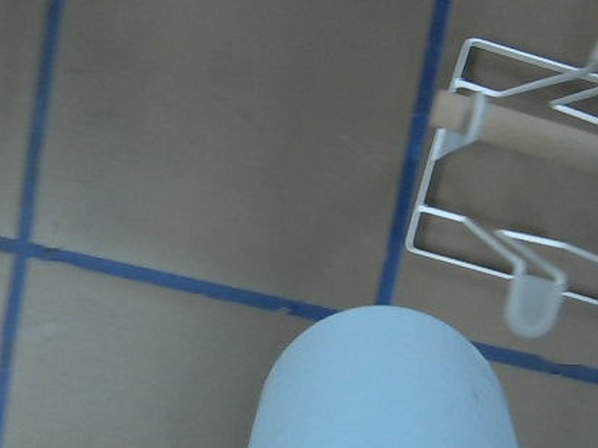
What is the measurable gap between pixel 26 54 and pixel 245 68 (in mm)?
143

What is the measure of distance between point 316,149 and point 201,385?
0.171 m

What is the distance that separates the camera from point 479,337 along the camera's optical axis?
1.357 ft

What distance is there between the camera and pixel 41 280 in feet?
1.486

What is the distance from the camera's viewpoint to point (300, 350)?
160 mm

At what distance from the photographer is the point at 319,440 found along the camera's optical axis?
4.73 inches

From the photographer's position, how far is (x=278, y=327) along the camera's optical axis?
43.2 cm

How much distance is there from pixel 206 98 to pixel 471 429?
342 millimetres

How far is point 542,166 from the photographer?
0.404 m

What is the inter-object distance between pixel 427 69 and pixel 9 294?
0.309 m

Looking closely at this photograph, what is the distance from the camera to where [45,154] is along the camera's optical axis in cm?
44.9

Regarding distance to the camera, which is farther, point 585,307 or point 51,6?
point 51,6

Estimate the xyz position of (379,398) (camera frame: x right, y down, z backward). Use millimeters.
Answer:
(16, 34, -128)

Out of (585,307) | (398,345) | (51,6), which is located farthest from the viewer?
(51,6)

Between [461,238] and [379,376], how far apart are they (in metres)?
0.290

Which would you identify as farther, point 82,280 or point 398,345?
point 82,280

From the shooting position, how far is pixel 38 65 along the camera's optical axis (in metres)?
0.447

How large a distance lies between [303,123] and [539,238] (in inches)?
6.42

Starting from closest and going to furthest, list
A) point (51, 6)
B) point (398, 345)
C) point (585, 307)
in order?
point (398, 345)
point (585, 307)
point (51, 6)

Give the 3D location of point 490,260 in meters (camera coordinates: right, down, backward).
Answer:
(0.119, 0.022, -0.410)

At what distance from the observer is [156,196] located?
44.0 cm

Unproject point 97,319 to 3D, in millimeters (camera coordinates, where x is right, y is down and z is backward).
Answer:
(-133, 63, -449)
